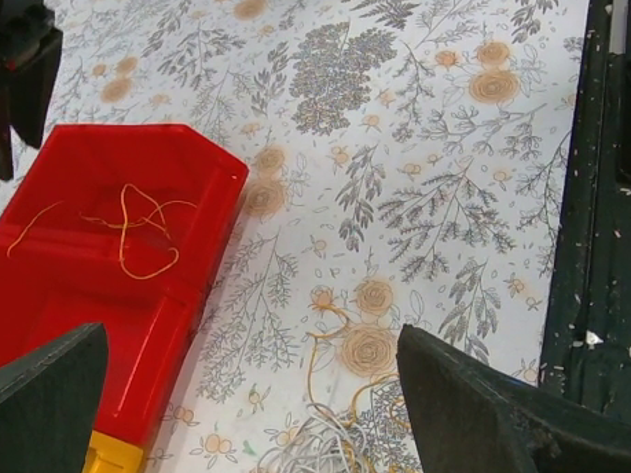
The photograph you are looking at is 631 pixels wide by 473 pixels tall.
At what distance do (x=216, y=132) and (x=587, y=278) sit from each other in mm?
348

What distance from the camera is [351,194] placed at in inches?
18.10

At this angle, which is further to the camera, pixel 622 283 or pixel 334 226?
pixel 334 226

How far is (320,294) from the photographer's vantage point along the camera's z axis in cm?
41.4

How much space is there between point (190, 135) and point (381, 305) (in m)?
0.202

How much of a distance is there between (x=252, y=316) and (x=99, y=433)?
141mm

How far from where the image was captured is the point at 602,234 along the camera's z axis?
1.303 ft

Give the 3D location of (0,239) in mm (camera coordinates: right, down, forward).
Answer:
(-256, 2, 413)

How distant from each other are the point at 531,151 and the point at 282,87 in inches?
9.55

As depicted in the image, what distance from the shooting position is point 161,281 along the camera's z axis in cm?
38.7

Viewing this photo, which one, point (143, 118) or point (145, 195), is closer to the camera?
point (145, 195)

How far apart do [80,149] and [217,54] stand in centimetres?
20.3

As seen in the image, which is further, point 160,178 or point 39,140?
point 160,178

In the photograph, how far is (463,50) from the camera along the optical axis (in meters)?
0.520

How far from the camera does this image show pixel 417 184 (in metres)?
0.450

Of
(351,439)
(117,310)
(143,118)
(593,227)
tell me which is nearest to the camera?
(351,439)

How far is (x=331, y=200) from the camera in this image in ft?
1.511

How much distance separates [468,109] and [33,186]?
1.245 ft

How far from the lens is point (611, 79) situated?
0.467 m

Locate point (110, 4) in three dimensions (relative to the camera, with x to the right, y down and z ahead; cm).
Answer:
(-27.6, -31.3, 71.9)

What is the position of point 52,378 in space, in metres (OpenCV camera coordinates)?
(-0.054, 0.029, 0.104)

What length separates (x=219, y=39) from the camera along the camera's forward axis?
2.032 ft

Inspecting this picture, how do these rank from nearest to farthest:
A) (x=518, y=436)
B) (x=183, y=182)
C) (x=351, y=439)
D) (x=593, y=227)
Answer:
(x=518, y=436)
(x=351, y=439)
(x=593, y=227)
(x=183, y=182)
